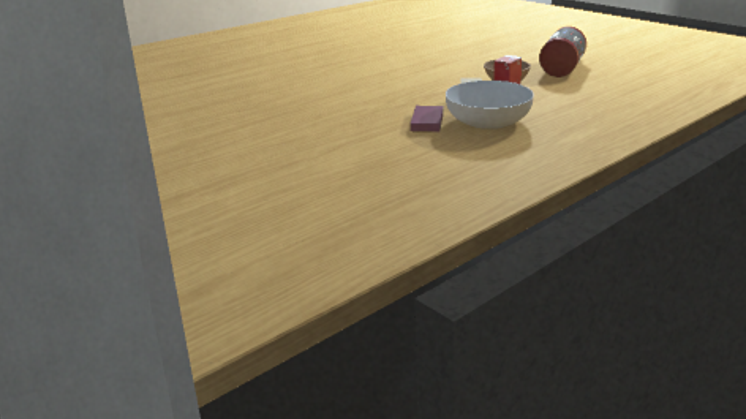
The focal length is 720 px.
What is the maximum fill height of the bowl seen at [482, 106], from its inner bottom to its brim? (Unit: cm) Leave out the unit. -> 3.9
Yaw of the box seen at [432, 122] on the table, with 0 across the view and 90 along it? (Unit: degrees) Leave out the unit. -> 81
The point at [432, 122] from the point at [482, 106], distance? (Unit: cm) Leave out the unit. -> 11.3
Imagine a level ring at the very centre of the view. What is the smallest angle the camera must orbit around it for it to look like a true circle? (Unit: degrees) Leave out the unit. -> 63
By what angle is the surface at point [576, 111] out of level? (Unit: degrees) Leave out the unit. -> 0
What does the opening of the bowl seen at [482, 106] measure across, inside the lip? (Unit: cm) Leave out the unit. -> 12.9
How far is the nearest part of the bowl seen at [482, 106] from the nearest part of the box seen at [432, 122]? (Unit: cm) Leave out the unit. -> 1.3
